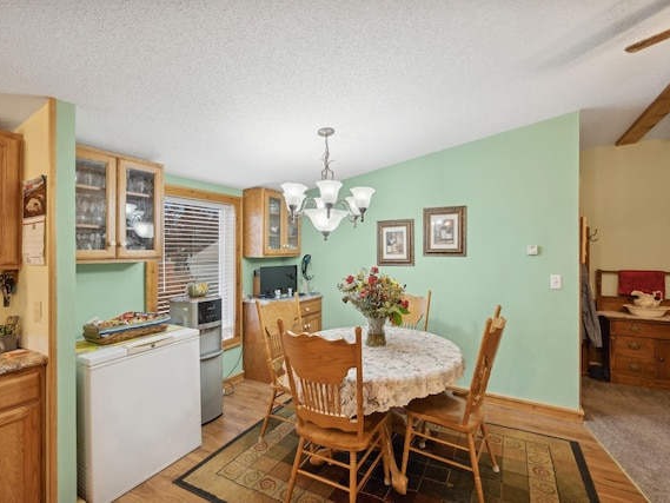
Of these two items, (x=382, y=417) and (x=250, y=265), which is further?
(x=250, y=265)

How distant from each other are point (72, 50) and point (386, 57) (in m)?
1.43

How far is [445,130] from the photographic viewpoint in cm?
293

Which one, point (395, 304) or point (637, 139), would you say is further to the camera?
point (637, 139)

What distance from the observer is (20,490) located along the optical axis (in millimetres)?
1770

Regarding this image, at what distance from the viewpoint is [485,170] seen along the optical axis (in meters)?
3.23

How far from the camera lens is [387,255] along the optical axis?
3.80m

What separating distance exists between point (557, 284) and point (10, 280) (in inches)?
156

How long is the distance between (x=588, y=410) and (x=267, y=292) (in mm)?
3342

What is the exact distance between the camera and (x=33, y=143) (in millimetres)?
1927

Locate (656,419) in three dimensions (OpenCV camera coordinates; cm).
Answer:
(271, 142, 271)

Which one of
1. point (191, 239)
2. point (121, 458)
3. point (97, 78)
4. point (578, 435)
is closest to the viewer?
point (97, 78)

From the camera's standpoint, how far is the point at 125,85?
174 centimetres

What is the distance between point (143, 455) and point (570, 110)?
4099 mm

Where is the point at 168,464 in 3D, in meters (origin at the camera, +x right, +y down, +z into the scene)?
(-1.11, 1.43, 2.32)

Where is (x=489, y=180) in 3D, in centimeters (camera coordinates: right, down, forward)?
(151, -69, 321)

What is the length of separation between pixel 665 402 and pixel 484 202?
2.51 meters

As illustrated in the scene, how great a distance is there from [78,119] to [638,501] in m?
3.92

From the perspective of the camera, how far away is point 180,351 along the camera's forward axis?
2.41 m

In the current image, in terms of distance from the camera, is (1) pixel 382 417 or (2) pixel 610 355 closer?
(1) pixel 382 417

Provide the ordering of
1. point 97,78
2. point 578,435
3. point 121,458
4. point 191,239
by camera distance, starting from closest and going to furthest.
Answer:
point 97,78 → point 121,458 → point 578,435 → point 191,239

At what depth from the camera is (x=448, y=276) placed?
3.43 metres

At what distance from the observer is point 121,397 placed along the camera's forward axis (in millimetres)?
2074
